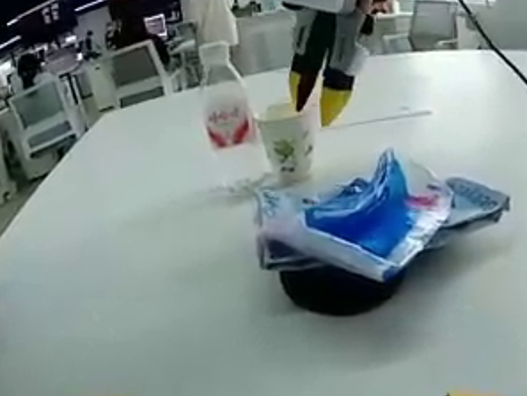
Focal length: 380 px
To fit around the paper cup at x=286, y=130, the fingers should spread 5.6cm.
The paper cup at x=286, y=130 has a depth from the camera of 39.8cm.
